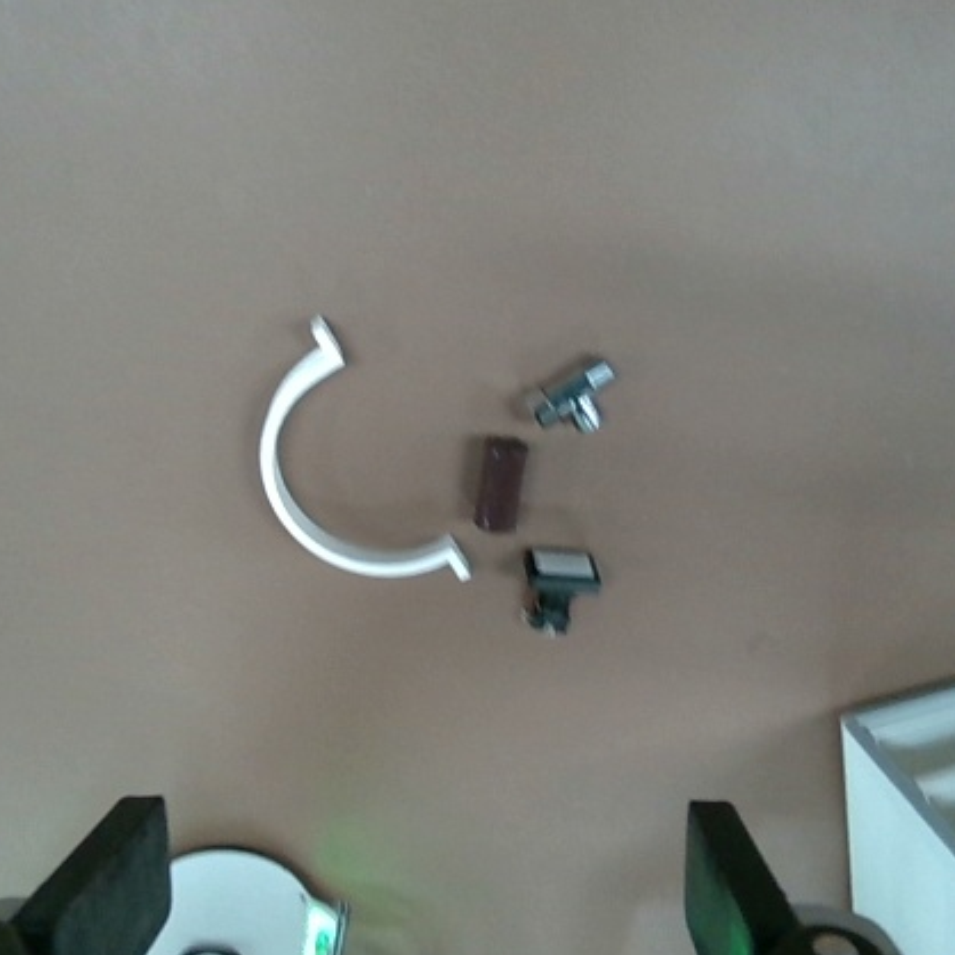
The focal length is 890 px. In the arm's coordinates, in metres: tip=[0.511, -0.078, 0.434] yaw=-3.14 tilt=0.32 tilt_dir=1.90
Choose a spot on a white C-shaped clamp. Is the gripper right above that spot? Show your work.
White C-shaped clamp: at (320, 364)
Going straight down, the gripper lands at: (390, 355)
Gap right in the image ~ -0.043 m
Gap up in the image ~ -0.002 m
Image right, in the arm's axes = (cos(yaw), sin(yaw)) = (cos(-3.14), sin(-3.14)) = (-1.000, -0.002)
Image up, in the arm's axes = (-sin(yaw), cos(yaw)) = (0.002, -1.000)
Move = gap right * image right + gap up * image up = -0.043 * (-1.000, -0.002) + (-0.002) * (0.002, -1.000) = (0.043, 0.002) m
Goal = tip + move = (0.511, -0.078) + (0.043, 0.002) = (0.554, -0.076) m
Length of the move = sqrt(0.043**2 + 0.002**2) = 0.043 m
Lined up (within 0.02 m)? 0.043 >= 0.02, so no
